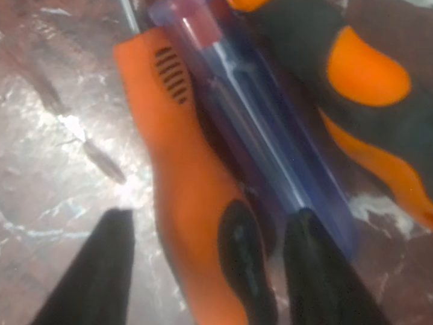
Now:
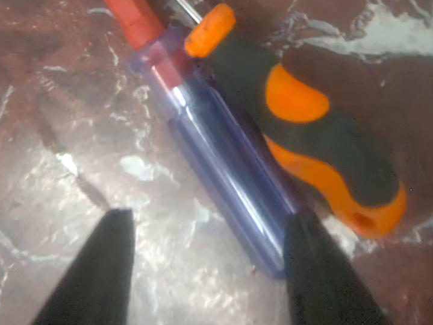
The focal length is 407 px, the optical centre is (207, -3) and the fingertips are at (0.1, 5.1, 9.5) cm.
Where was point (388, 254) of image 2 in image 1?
out of view
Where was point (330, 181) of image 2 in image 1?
[402, 176]
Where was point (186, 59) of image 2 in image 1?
[227, 11]
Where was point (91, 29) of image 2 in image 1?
out of view
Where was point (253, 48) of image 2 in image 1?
[314, 3]
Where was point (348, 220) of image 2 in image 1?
[418, 217]
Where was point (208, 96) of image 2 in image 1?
[253, 59]
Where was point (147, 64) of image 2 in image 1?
[177, 14]
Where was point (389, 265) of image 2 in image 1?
out of view
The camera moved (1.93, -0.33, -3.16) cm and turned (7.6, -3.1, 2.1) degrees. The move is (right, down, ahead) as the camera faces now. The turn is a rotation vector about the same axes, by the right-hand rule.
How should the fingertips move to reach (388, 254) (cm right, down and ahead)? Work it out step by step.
Match in image 1: out of view, so can't triangulate
Depth by eye: about 13.8 cm
Right of the camera: about 6.2 cm
Down from the camera: about 8.1 cm
From the fingertips = (right, down, depth) - fingertips = (6.2, 8.1, 13.8) - (0.1, 5.1, 9.5) = (6.1, 3.0, 4.3) cm
Would closing now pinch that exact spot? no
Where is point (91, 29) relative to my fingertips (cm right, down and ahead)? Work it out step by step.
Match in image 1: out of view, so can't triangulate
Depth by eye: about 14.9 cm
Right of the camera = (x - centre x) * depth / focal length = (91 - 207) * 14.9 / 407 = -4.2 cm
Down from the camera = (y - centre y) * depth / focal length = (29 - (-3)) * 14.9 / 407 = 1.2 cm
From the fingertips = (right, down, depth) - fingertips = (-4.2, 1.2, 14.9) - (0.1, 5.1, 9.5) = (-4.3, -3.9, 5.4) cm
Would closing now pinch that exact spot? no
